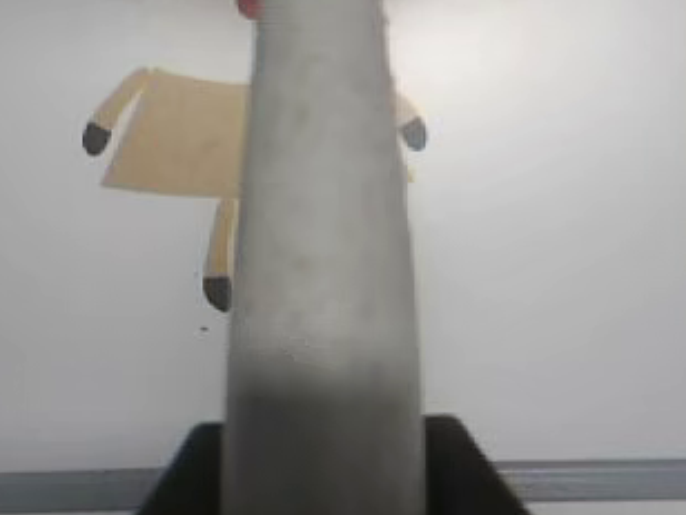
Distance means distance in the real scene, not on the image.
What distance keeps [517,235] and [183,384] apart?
2.85 inches

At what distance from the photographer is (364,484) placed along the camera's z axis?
9.3 cm

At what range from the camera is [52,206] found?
218mm

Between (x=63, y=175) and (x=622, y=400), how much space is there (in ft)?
0.390

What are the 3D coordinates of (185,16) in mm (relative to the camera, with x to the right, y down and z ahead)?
(-31, -48, 219)

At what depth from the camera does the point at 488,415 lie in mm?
213

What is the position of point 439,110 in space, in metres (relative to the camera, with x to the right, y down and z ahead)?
(0.019, -0.029, 0.216)

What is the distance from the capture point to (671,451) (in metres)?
0.212

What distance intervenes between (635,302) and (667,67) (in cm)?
4.6

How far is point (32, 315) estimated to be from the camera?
218 millimetres

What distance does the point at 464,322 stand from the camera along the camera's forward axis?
0.703 feet

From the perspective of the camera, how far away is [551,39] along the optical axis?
0.216m

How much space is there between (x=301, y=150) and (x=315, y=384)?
23 mm

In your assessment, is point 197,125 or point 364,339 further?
point 197,125

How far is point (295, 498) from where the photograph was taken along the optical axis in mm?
92

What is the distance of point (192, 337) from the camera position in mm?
216

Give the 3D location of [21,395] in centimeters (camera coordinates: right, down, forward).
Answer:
(-6.4, 2.8, 21.7)

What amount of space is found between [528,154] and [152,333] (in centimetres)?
8.2

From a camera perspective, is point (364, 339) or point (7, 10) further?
point (7, 10)

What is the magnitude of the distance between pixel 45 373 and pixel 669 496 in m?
0.125
